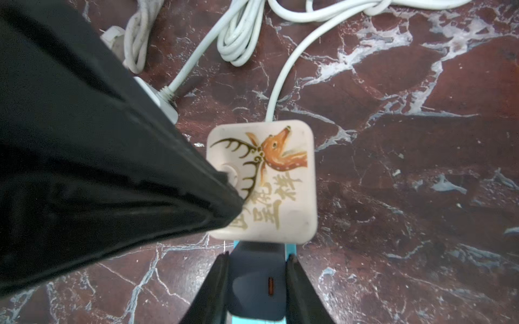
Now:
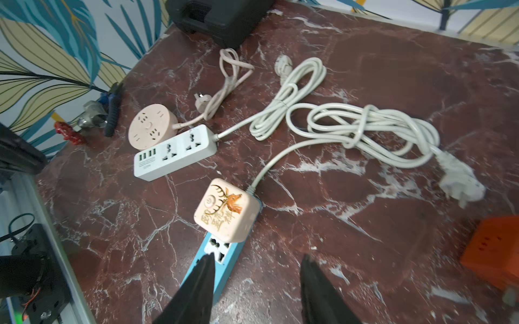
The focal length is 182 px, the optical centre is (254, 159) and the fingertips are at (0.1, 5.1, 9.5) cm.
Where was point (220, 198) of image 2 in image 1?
[246, 159]
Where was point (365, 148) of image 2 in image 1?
[401, 1]
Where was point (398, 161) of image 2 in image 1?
[450, 1]
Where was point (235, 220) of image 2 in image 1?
[305, 185]
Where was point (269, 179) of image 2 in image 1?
[283, 115]
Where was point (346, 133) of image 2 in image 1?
out of view
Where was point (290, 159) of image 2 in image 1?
[301, 70]
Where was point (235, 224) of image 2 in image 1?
[312, 189]
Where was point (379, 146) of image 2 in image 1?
out of view
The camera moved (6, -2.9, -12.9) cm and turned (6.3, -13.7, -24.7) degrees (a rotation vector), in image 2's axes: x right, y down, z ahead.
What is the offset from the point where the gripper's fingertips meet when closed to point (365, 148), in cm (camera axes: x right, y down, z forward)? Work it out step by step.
Match in image 1: (401, 1)
Lens distortion: small
Without the rotation = (401, 1) rotated by (-6.3, 13.7, 24.7) degrees = (543, 90)
Parallax in x = 543 - 365 = 178 px
Pixels from centre = 543 - 254 = 289 px
Depth = (focal length * move right - pixels from centre * move ahead) / parallax = (182 * 6 - 289 * (-12.9)) / 178 = (1092 - (-3728.1)) / 178 = 4820.1 / 178 = 27.1 cm
Right of the camera = (x - centre x) * depth / focal length = (365 - 254) * 27.1 / 182 = 16.5 cm
Down from the camera = (y - centre y) * depth / focal length = (148 - 159) * 27.1 / 182 = -1.6 cm
From the fingertips = (right, down, depth) - fingertips = (16.5, -1.6, 27.1) - (0.1, 5.1, 9.5) = (16.4, -6.7, 17.6) cm
Between the fingers? no
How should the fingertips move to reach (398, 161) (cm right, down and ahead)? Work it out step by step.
Match in image 1: (450, 1)
Lens distortion: small
Without the rotation = (450, 1) rotated by (-6.3, 13.7, 24.7) degrees = (628, 111)
Parallax in x = 628 - 398 = 230 px
Pixels from centre = 628 - 254 = 374 px
Depth = (focal length * move right - pixels from centre * move ahead) / parallax = (182 * 6 - 374 * (-12.9)) / 230 = (1092 - (-4824.6)) / 230 = 5916.6 / 230 = 25.7 cm
Right of the camera = (x - centre x) * depth / focal length = (398 - 254) * 25.7 / 182 = 20.3 cm
Down from the camera = (y - centre y) * depth / focal length = (161 - 159) * 25.7 / 182 = 0.3 cm
From the fingertips = (right, down, depth) - fingertips = (20.3, 0.3, 25.7) - (0.1, 5.1, 9.5) = (20.2, -4.8, 16.2) cm
Between the fingers? no
